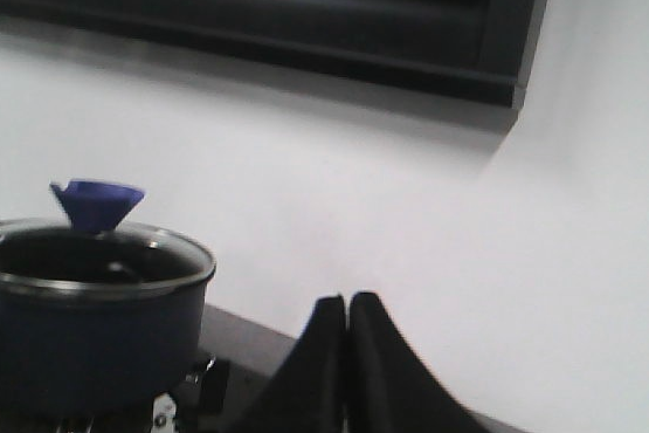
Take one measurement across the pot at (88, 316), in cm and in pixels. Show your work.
Real size ≈ 12.2 cm
Edge pixels: (88, 415), (94, 233)
Apparent size = √((94 - 88)² + (415 - 233)²) = 182 px
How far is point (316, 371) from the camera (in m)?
0.083
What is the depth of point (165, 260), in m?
0.425
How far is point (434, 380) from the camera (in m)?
0.082
